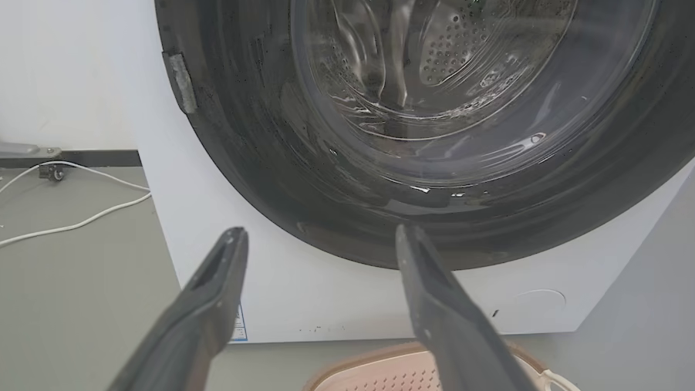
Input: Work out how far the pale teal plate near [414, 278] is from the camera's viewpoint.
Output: I don't see any pale teal plate in this image.
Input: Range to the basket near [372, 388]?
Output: 46.8 cm
